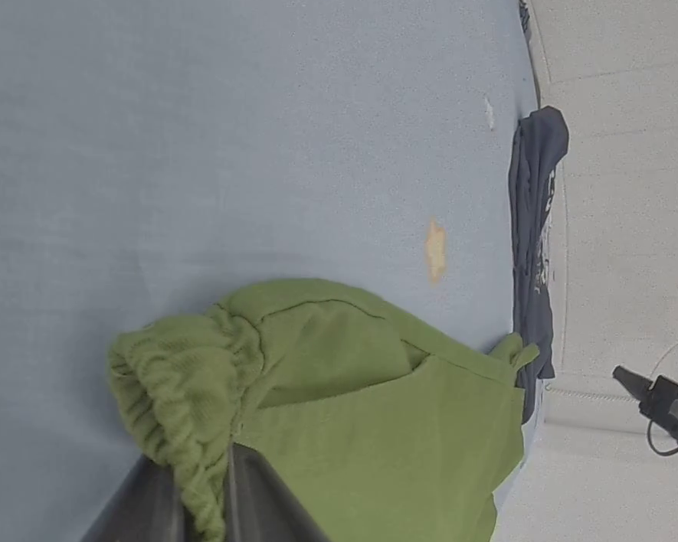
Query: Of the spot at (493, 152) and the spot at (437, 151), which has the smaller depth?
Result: spot at (437, 151)
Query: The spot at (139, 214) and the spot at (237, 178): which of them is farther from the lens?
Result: spot at (237, 178)
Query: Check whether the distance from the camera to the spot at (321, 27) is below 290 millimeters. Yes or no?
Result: Yes.
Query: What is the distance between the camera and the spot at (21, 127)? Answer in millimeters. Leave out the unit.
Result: 57
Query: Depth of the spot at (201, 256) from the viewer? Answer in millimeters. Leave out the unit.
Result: 98
